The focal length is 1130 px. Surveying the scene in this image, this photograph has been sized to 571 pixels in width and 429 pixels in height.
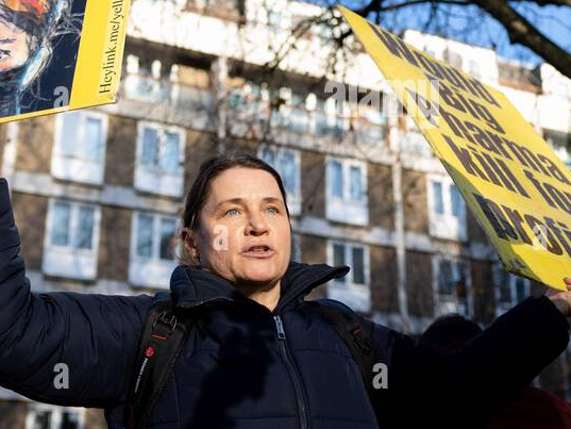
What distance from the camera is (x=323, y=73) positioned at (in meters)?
8.99

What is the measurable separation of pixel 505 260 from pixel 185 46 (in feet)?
22.4

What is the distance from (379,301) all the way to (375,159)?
4.06m

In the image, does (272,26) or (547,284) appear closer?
(547,284)

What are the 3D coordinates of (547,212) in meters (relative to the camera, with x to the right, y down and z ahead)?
(0.83, -0.01, 3.57)

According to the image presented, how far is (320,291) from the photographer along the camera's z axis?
94.9 ft

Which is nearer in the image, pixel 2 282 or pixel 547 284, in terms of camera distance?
pixel 2 282

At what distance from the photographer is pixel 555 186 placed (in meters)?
3.87

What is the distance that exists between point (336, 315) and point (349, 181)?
30.6m

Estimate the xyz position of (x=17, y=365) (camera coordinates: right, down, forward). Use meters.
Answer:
(-0.61, 0.34, 2.68)

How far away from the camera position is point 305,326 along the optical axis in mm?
3000

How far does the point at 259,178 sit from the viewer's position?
3.27m

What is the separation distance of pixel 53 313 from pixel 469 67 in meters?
7.47

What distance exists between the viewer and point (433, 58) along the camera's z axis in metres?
4.05

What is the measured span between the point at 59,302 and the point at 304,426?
662 mm

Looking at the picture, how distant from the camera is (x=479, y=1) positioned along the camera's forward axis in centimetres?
838

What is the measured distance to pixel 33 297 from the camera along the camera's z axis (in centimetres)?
279

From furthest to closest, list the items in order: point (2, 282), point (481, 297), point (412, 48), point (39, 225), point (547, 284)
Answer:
point (39, 225) > point (481, 297) > point (412, 48) > point (547, 284) > point (2, 282)

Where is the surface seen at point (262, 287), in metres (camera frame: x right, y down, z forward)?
(-0.06, 0.20, 3.10)

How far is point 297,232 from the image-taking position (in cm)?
3102

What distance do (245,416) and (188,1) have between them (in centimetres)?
636

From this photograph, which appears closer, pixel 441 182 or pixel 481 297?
pixel 481 297

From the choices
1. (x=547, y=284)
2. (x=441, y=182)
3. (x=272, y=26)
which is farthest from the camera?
(x=441, y=182)
